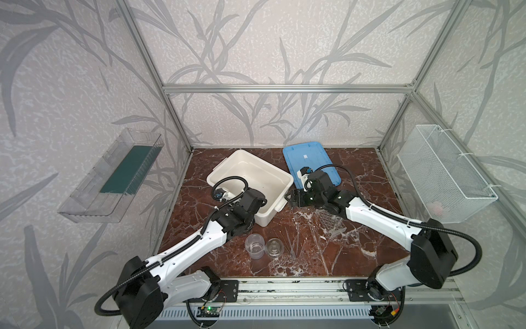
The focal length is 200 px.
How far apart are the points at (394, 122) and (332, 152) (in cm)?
36.6
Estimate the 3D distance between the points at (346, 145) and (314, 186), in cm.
73.2
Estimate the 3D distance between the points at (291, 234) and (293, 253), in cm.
8.2
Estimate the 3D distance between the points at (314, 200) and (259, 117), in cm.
61.6
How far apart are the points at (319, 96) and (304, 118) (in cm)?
14.8
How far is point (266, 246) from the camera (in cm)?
82.4
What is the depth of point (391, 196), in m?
1.026
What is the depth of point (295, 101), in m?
1.049
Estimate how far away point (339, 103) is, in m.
1.064
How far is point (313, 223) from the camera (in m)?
0.927
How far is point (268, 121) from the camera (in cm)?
114.8
